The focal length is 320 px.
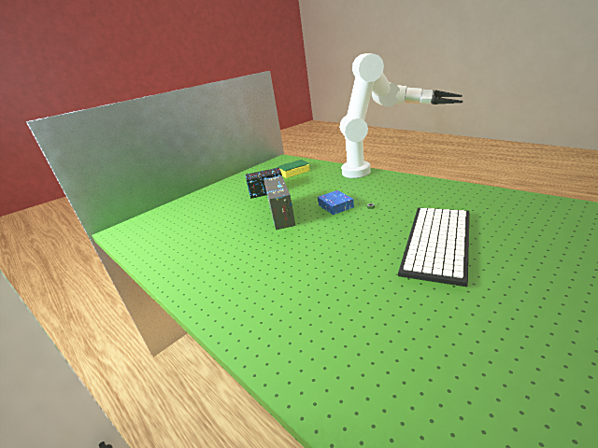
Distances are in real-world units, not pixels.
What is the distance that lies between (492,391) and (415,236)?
0.387 m

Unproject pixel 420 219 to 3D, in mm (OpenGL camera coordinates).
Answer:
(314, 11, -837)

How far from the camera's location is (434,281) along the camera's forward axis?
64.7 cm

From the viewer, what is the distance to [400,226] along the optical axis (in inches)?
33.67

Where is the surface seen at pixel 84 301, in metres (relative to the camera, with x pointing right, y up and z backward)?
(-1.196, -0.435, -1.798)

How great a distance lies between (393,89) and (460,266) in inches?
30.13

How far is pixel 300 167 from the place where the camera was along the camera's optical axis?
130.8 cm

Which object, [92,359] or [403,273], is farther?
[92,359]

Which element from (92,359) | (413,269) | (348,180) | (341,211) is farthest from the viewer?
(92,359)

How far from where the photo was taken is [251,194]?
1161mm

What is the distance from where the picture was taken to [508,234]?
0.753 meters

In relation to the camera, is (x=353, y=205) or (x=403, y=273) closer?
(x=403, y=273)

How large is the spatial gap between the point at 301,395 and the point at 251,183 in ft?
2.597

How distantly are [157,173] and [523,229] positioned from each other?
45.71 inches

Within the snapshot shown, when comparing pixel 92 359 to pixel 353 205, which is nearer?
pixel 353 205

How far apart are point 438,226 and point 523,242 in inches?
7.01

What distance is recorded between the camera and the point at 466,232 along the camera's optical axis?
76.0cm

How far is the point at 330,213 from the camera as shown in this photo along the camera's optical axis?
3.205 feet

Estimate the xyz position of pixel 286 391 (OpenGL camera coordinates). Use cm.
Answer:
(-1.9, -25.4, -48.9)

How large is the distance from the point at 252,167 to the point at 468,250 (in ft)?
3.383

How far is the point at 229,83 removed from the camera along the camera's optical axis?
1.313 meters

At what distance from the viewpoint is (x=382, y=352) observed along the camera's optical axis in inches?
20.66

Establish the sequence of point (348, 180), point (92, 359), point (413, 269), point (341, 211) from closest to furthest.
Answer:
point (413, 269)
point (341, 211)
point (348, 180)
point (92, 359)
